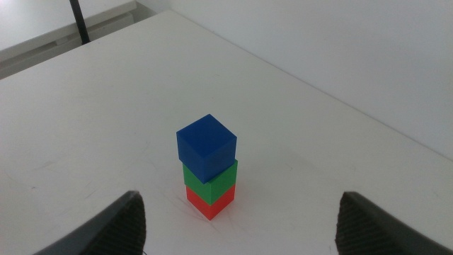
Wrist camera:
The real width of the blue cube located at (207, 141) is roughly 7 centimeters.
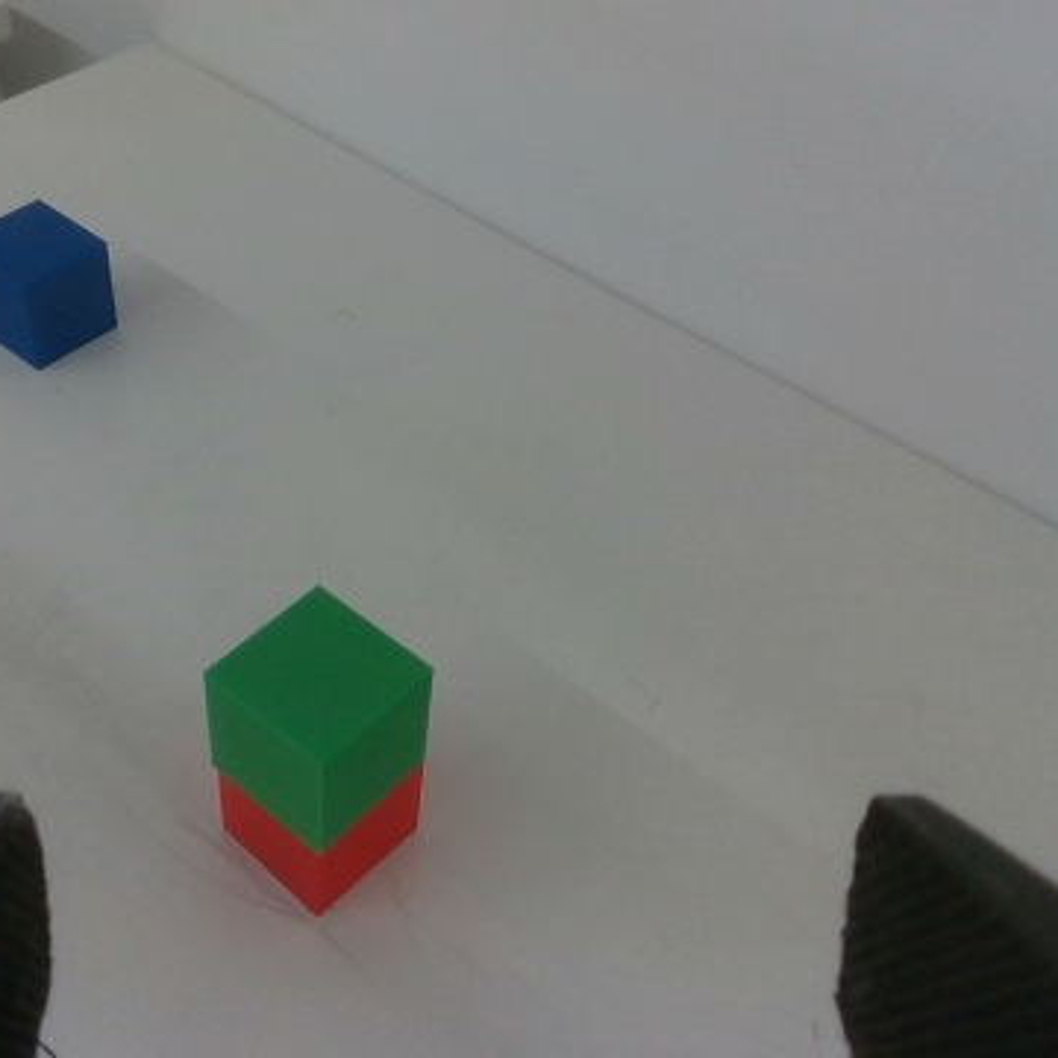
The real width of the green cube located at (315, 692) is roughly 7 centimeters.
